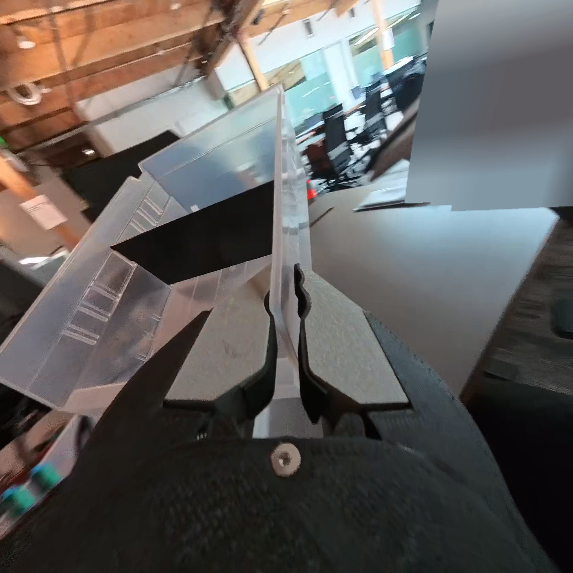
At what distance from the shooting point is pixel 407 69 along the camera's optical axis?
6.009 ft

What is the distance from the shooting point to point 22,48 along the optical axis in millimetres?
3400

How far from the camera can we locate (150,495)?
45 millimetres

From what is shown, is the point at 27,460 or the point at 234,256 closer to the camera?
the point at 234,256

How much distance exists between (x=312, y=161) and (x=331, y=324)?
3.227m

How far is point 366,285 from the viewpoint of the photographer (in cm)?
47.0

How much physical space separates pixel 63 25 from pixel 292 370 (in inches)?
227.22

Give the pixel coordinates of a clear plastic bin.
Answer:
(127,279)

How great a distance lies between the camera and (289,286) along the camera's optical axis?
0.132 metres

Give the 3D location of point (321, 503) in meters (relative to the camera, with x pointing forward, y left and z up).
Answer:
(0.044, -0.006, -0.039)

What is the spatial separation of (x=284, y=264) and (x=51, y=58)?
5.899 metres

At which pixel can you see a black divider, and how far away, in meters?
(200, 237), 0.250 meters

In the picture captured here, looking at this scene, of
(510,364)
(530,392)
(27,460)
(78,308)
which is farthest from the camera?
(510,364)

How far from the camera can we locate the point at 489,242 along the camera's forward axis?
16.10 inches

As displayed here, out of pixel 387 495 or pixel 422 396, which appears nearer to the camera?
pixel 387 495

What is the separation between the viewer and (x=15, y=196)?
4500mm

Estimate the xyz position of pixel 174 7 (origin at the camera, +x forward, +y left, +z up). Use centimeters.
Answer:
(393.1, 176.8, 441.3)

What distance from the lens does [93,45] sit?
12.741 feet

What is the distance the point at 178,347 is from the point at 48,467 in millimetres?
424
